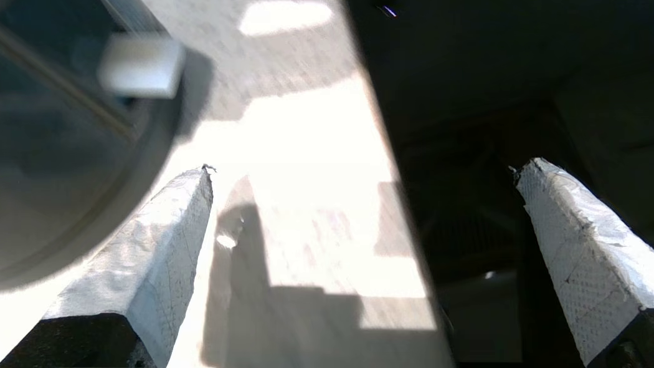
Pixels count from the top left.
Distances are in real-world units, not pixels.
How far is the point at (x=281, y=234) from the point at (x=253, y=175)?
22 mm.
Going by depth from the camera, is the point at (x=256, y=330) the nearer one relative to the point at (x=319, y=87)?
Yes.
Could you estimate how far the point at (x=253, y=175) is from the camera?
132 mm.
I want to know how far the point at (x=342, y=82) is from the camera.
136 mm.
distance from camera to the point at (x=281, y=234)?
124 mm.
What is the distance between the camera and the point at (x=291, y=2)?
150 mm.
